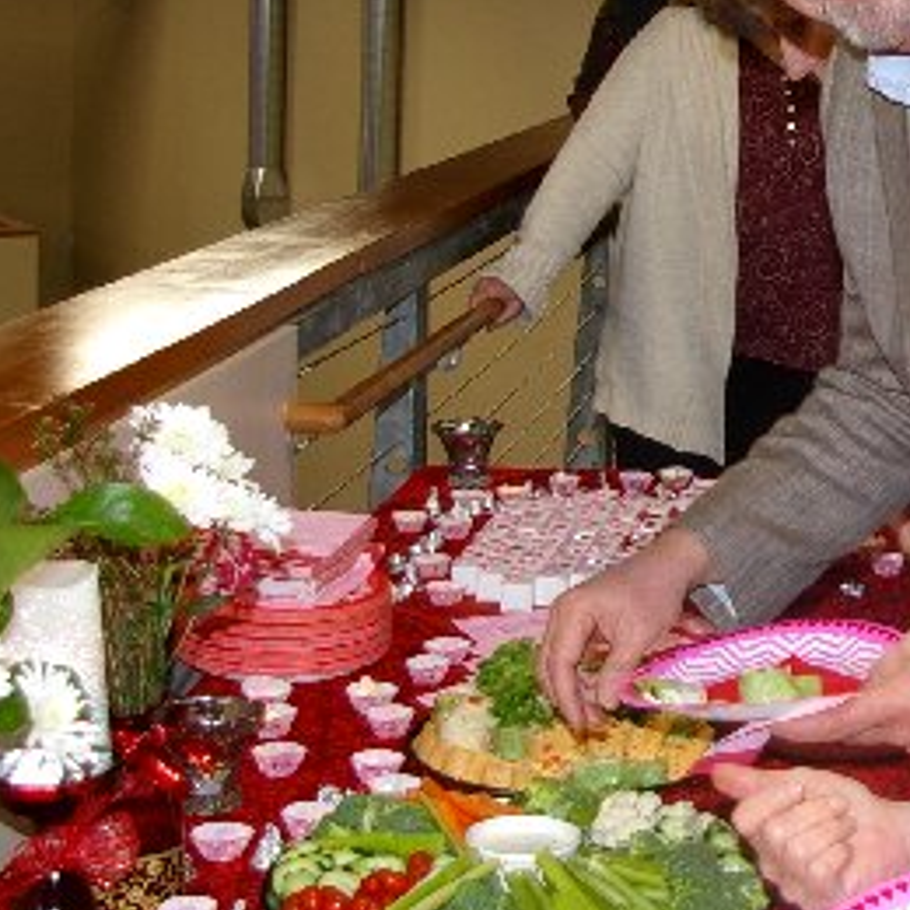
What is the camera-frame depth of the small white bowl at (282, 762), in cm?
219.5
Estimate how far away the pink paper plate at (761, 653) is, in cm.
233.8
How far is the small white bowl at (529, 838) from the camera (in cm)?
188.8
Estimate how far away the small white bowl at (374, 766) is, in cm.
218.0
